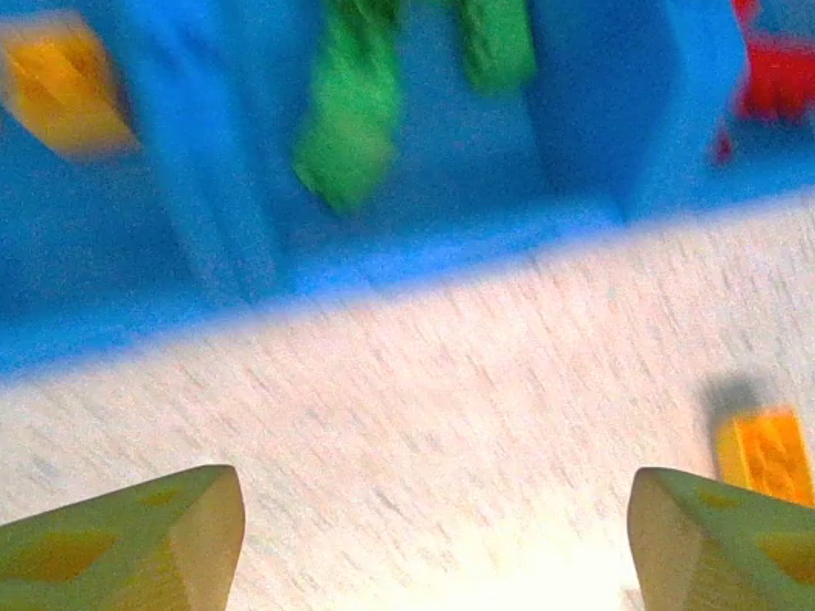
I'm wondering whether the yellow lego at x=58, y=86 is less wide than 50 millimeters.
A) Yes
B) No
A)
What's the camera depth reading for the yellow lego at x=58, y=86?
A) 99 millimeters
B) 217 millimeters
B)
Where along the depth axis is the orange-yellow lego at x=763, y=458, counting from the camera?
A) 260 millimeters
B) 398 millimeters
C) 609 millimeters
A)
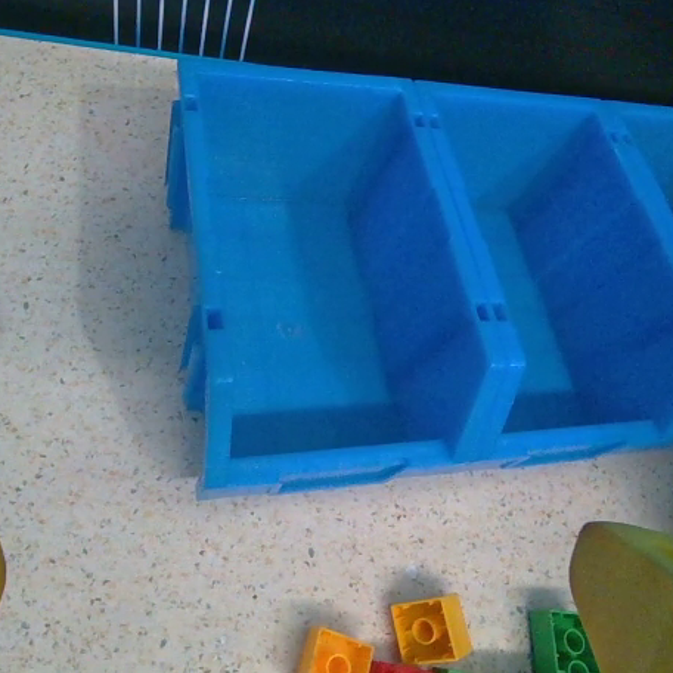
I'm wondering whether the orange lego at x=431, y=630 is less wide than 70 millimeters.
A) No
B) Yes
B)
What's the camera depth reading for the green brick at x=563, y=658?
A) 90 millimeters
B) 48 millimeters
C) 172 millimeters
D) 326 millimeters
D)
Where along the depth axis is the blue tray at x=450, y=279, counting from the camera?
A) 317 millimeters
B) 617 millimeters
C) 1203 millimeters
A)
